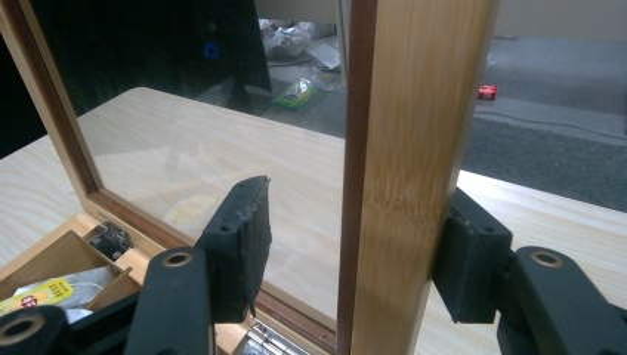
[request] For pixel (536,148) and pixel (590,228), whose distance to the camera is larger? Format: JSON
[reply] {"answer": "pixel (536,148)"}
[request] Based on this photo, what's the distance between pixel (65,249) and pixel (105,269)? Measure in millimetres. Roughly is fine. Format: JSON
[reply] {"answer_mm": 30}
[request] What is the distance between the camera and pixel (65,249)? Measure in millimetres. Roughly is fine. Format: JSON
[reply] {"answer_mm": 209}
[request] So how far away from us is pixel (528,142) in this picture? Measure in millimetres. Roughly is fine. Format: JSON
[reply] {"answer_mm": 1201}
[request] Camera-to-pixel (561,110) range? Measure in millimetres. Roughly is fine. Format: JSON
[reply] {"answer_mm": 1304}
